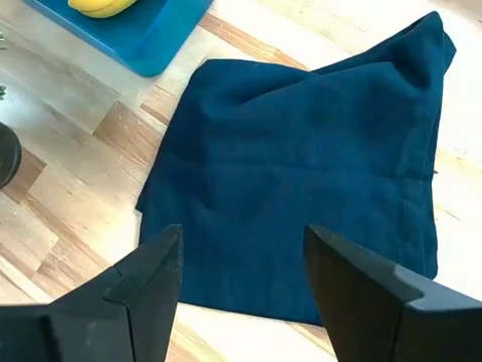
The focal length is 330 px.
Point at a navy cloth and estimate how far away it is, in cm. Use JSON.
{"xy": [297, 147], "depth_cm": 25.3}
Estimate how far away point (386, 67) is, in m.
0.235
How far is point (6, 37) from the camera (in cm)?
30.7
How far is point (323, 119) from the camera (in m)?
0.249
